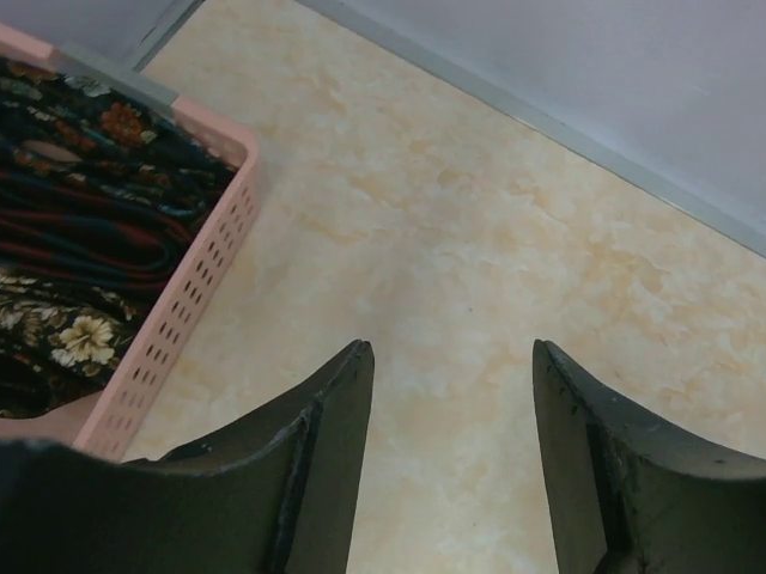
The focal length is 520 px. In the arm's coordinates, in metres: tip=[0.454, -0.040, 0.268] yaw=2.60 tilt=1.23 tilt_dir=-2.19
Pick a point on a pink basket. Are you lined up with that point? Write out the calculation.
Pink basket: at (95, 423)
Going straight down, the gripper lands at: (375, 426)
Gap right in the image ~ -0.153 m
Gap up in the image ~ -0.009 m
Image right, in the arm's axes = (cos(yaw), sin(yaw)) = (cos(2.60), sin(2.60)) = (-0.857, 0.516)
Image up, in the arm's axes = (-sin(yaw), cos(yaw)) = (-0.516, -0.857)
Move = gap right * image right + gap up * image up = -0.153 * (-0.857, 0.516) + (-0.009) * (-0.516, -0.857) = (0.136, -0.071) m
Goal = tip + move = (0.454, -0.040) + (0.136, -0.071) = (0.590, -0.111) m
Distance to move = sqrt(0.136**2 + (-0.071)**2) = 0.153 m
Lined up (within 0.02 m)? 0.153 >= 0.02, so no
